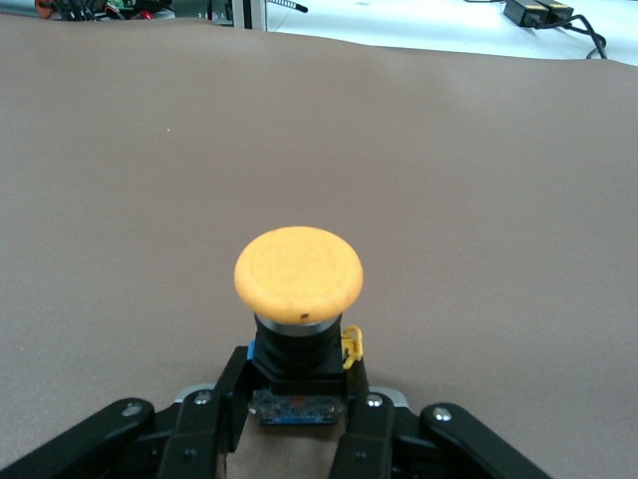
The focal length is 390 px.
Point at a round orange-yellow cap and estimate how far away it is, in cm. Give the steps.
Pixel: (297, 273)
Edge pixels: (234, 275), (362, 275)
Size in pixels = 362 - 234 = 128 px
Actual size ≈ 3.7 cm
Depth = focal length * actual size / size in pixels = 390 * 3.7 / 128 = 11.3 cm
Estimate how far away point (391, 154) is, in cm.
31.7
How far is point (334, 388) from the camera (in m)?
0.132
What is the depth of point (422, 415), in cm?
11.4
